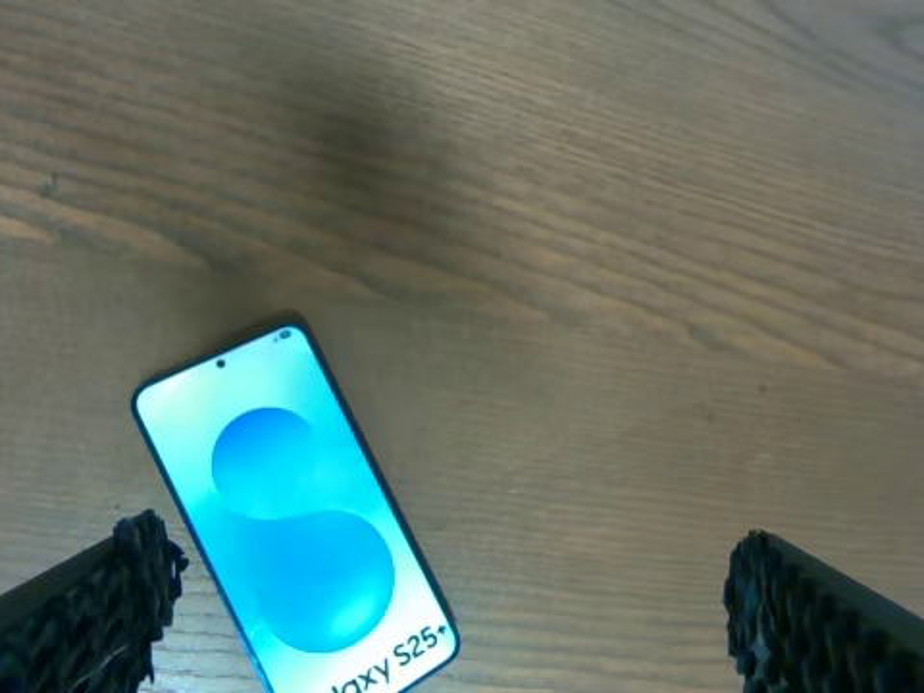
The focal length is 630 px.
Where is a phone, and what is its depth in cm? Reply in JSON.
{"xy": [264, 461], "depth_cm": 25.3}
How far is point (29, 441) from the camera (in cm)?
23.9
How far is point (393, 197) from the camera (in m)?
0.300
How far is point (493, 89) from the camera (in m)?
0.327
